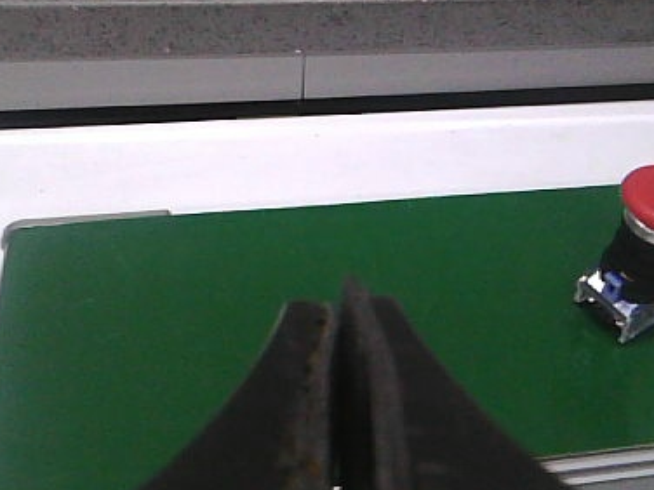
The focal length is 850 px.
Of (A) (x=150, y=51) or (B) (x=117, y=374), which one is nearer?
(B) (x=117, y=374)

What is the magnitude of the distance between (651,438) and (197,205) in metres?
0.29

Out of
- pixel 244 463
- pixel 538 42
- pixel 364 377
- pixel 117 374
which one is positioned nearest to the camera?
pixel 244 463

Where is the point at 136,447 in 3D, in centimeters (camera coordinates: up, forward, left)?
(-7.8, 34.3, 7.4)

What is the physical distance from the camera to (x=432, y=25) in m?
0.54

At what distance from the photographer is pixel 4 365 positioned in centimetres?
36.4

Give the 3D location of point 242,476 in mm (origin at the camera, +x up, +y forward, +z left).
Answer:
(-19, 72, 7)

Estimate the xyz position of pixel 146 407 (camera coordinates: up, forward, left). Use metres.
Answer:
(-0.065, 0.355, 0.073)

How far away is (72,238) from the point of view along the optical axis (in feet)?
1.35

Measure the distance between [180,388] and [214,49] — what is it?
0.25 m

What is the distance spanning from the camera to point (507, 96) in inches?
24.17

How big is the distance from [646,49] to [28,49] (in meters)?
0.42

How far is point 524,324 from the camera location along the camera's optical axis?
15.39 inches

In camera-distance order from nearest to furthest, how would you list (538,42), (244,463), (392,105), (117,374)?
(244,463) → (117,374) → (538,42) → (392,105)

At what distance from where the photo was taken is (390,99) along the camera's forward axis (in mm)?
597

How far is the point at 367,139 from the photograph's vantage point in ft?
1.89

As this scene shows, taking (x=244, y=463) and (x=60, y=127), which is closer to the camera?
(x=244, y=463)

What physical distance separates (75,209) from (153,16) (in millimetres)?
127

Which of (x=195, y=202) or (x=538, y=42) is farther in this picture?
(x=538, y=42)

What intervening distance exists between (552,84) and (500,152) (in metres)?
0.08

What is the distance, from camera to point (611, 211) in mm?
440

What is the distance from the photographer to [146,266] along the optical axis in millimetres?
404

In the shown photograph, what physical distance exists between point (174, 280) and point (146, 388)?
0.188 ft
